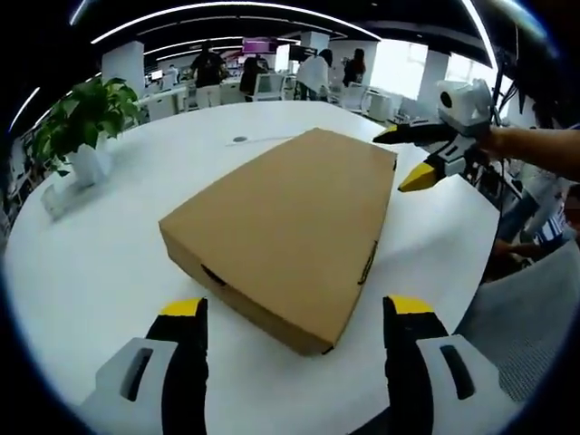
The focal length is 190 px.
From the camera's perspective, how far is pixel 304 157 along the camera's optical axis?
0.218m

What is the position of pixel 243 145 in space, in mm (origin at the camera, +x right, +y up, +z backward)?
(-136, 180, -453)

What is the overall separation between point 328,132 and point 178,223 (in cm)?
26.5

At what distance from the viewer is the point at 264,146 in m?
0.455

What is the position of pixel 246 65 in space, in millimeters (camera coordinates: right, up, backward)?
(-725, 2147, -2044)

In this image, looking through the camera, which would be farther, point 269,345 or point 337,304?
point 269,345

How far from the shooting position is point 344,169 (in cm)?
20.6

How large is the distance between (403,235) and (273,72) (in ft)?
9.203

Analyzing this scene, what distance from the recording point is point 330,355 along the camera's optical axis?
146mm

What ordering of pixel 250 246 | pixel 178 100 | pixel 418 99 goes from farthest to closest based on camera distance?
1. pixel 418 99
2. pixel 178 100
3. pixel 250 246

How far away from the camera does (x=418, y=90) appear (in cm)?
333.2

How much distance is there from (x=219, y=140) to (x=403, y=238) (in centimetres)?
49.6

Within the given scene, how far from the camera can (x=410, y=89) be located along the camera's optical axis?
3477 millimetres

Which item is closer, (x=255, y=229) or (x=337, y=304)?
(x=337, y=304)

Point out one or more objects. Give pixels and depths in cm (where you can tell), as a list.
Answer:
- flat brown cardboard shoe box (285, 231): 13.1 cm
- round white table (91, 272)

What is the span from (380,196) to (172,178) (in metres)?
0.377

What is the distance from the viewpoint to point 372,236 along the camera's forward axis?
0.134m

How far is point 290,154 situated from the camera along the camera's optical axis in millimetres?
221
